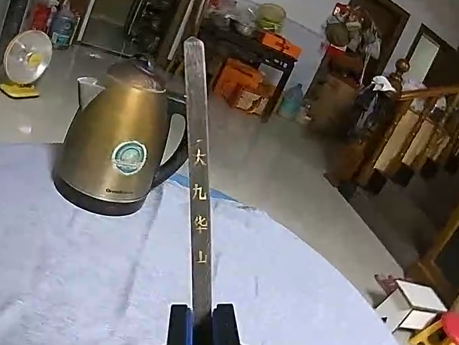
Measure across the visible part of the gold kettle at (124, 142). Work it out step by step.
Physical size ≈ 21.6 cm
Edge pixels: (106, 214), (144, 70)
Size in the image = √((144 - 106)² + (214 - 70)²) = 149 px
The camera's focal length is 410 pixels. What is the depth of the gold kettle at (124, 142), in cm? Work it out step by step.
Distance = focal length · physical size / size in the image = 410 · 21.6 / 149 = 59.4 cm
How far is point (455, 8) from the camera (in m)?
4.204
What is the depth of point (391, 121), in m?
2.913
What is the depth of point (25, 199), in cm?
55.2
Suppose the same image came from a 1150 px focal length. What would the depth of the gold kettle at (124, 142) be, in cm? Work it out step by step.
Distance = focal length · physical size / size in the image = 1150 · 21.6 / 149 = 166.7 cm
